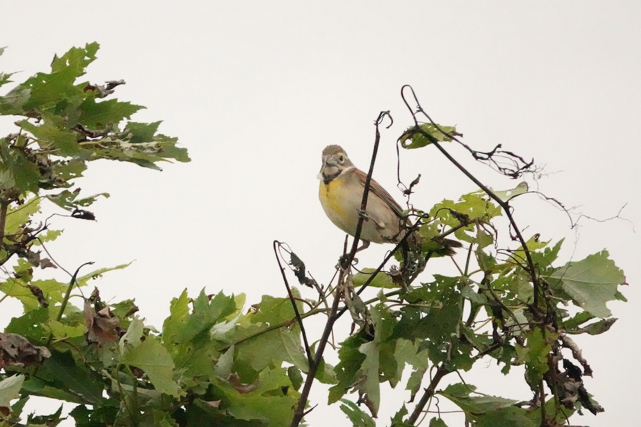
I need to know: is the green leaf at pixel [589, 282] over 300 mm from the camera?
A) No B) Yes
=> B
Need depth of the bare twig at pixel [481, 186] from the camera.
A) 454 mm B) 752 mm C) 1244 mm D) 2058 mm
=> B
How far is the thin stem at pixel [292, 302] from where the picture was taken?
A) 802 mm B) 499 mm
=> A
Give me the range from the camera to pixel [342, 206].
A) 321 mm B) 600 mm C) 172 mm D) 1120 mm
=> D
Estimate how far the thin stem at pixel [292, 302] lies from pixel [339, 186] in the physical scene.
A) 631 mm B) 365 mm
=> B
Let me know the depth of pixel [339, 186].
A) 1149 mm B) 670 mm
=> A
